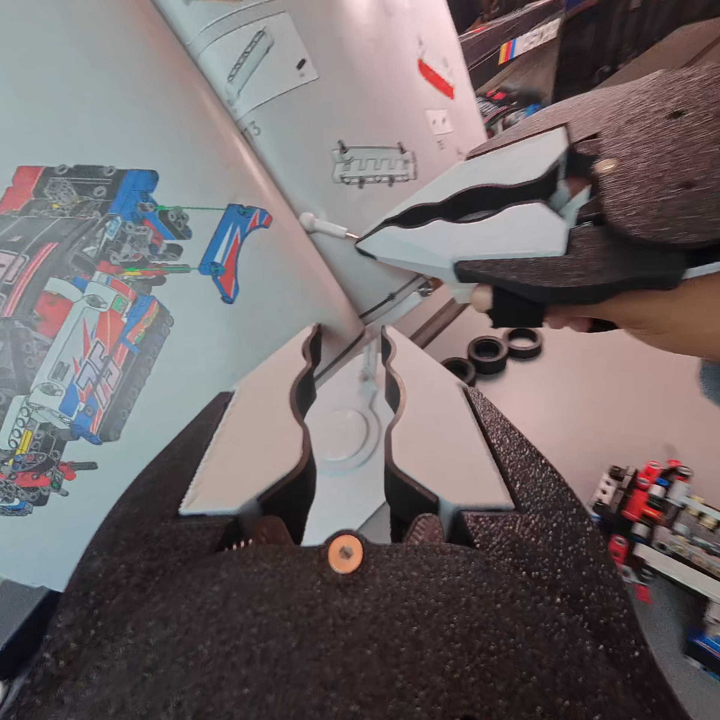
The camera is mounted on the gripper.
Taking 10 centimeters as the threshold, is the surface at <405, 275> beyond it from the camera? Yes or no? Yes.
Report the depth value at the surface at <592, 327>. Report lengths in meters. The camera is 0.176 meters from the surface at <592, 327>.
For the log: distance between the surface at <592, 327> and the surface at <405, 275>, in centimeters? approx 11.4 centimeters
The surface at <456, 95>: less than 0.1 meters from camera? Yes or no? No.
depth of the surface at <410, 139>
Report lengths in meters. About 0.198 meters from the camera.
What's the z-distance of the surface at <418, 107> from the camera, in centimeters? 20.5 centimeters, roughly.
